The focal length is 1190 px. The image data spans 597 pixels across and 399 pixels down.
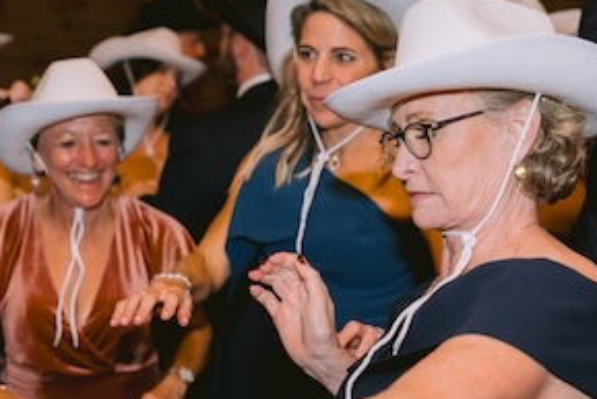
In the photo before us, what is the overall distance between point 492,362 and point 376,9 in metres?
1.65

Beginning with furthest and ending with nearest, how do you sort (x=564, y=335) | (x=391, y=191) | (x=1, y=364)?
(x=1, y=364), (x=391, y=191), (x=564, y=335)

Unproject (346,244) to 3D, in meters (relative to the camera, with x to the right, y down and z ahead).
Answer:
(0.12, 0.12, 3.06)

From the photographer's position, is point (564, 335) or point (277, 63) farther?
point (277, 63)

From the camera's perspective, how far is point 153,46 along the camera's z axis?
17.1ft

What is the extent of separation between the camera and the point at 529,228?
192cm

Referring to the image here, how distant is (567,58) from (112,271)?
1725 mm

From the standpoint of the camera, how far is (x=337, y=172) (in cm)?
313

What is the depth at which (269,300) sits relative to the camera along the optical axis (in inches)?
88.5

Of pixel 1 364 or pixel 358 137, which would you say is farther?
pixel 1 364

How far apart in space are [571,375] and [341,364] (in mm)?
633

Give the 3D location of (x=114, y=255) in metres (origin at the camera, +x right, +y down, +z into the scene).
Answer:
(-0.50, 0.15, 3.23)

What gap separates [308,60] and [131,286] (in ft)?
2.54

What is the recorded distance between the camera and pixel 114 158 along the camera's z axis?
3.25m

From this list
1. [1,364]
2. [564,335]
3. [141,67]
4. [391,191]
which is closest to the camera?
[564,335]

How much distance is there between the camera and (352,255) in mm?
3057

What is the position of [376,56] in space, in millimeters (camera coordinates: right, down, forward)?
(200, -366, 3069)

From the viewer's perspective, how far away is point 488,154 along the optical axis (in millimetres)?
1901

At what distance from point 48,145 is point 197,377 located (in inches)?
35.8

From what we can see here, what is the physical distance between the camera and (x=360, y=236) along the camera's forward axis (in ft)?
10.0

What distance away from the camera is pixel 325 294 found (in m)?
2.17

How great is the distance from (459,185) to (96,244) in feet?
5.08

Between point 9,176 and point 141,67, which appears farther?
point 141,67
